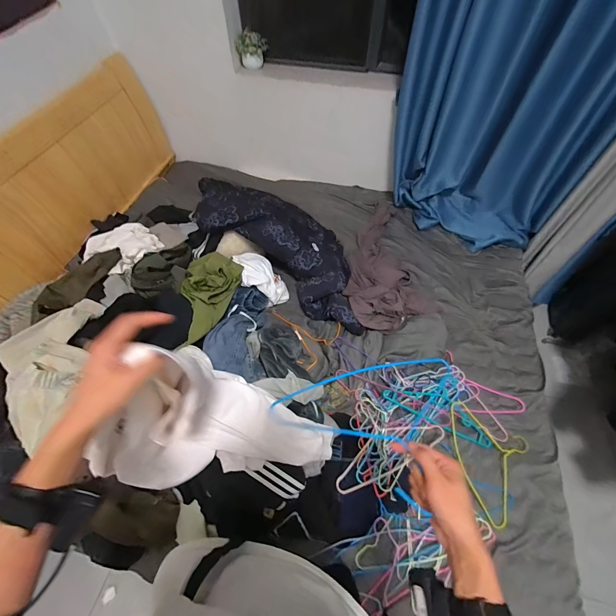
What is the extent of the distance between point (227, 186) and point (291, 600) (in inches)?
70.22

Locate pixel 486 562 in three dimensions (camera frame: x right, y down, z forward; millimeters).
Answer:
(210, 298, 351)

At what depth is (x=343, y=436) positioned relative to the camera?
994 millimetres

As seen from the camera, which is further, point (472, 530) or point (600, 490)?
point (600, 490)

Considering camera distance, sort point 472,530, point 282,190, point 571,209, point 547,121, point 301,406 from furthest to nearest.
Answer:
point 282,190 > point 571,209 > point 547,121 > point 301,406 > point 472,530

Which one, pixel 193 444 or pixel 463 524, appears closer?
pixel 463 524

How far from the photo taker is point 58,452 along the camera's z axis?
0.327m

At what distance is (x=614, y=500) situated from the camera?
4.398 ft

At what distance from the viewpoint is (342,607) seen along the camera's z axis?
0.453 metres

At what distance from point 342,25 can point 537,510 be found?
2.049m

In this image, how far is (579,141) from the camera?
1202mm

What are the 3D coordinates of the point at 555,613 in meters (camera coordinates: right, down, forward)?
(0.626, 0.772, 0.755)

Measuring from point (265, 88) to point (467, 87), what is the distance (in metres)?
1.020

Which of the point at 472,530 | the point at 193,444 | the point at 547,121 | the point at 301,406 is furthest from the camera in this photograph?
the point at 547,121

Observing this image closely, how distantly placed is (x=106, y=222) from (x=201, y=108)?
81.3 cm

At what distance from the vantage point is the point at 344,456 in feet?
3.102

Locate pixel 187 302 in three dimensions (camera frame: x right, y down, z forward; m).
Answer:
(-0.409, -0.018, 1.016)

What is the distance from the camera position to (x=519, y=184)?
1410 millimetres

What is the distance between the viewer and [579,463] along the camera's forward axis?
4.722ft

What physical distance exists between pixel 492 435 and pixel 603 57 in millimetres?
1346

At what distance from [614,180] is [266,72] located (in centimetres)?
165.3

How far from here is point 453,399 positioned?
1.058 m

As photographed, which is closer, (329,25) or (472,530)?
(472,530)
